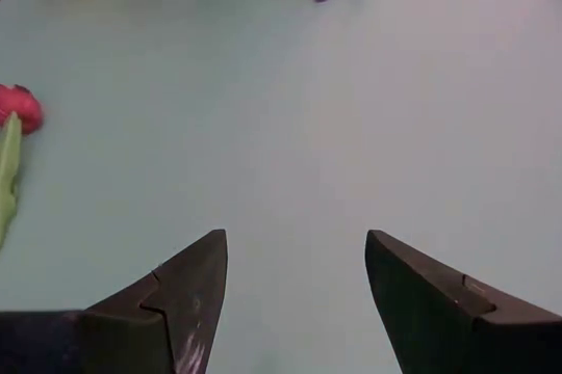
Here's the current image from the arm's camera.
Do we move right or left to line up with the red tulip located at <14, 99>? I'd say left.
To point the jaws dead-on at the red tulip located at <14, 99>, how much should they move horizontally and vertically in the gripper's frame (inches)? Move the gripper 8.8 in left and 1.1 in up.
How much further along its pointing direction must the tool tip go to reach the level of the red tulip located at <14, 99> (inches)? 7.5 in from the fingertips.
